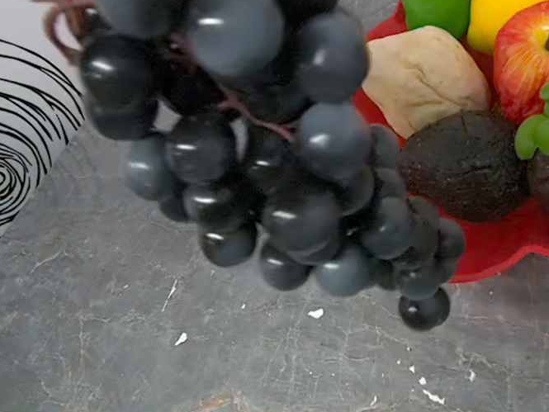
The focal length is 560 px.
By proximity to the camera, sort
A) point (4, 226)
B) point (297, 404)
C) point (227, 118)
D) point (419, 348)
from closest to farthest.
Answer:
point (227, 118)
point (419, 348)
point (297, 404)
point (4, 226)

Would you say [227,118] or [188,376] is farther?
[188,376]

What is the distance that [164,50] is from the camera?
5.58 inches

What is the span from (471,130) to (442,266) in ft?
0.44

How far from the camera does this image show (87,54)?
134 mm

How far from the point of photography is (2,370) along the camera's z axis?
0.55m

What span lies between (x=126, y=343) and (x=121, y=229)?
123mm

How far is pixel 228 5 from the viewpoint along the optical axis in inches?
4.42

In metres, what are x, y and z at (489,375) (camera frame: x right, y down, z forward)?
(0.112, 0.081, 0.274)

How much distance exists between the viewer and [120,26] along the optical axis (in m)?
0.12

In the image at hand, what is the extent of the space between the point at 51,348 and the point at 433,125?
0.39 metres

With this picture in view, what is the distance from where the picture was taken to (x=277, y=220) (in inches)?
5.75

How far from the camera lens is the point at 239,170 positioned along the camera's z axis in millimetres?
153

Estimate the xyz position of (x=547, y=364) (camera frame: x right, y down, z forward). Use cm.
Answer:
(13.6, 7.4, 25.8)

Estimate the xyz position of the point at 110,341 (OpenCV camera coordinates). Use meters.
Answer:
(-0.126, 0.101, 0.480)

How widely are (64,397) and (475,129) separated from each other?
37.5cm

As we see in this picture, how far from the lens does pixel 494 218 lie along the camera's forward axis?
29.4cm

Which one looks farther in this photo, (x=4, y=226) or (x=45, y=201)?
(x=4, y=226)

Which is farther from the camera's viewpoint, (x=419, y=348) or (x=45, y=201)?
(x=45, y=201)

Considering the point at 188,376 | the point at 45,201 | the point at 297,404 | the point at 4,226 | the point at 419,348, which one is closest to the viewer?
the point at 419,348

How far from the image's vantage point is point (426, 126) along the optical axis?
12.58 inches

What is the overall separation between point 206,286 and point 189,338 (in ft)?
0.12

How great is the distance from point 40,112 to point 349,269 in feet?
2.29
